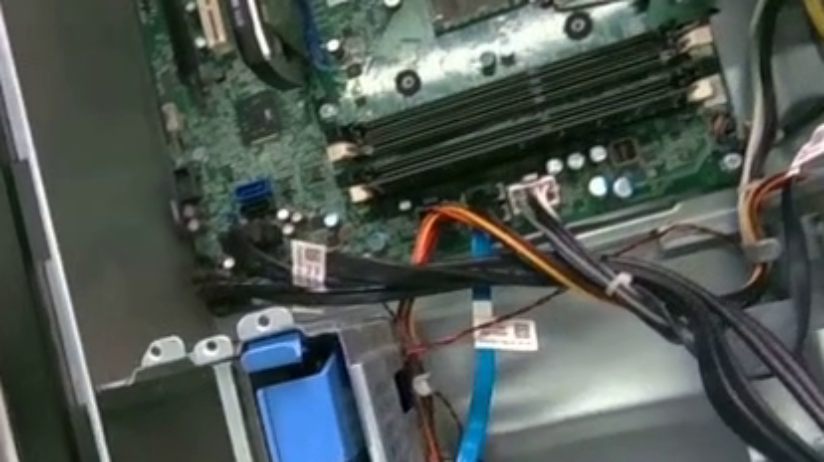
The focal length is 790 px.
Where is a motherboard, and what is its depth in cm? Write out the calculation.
Location: (397, 22)
Edge pixels: (150, 53), (711, 8)
Apparent size = √((711 − 150)² + (53 − 8)²) = 563 px
Actual size ≈ 25.3 cm
Depth = focal length × actual size / apparent size = 790 × 25.3 / 563 = 35.5 cm
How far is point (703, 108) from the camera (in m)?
0.323
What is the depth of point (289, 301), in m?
0.324
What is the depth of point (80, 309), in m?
0.245
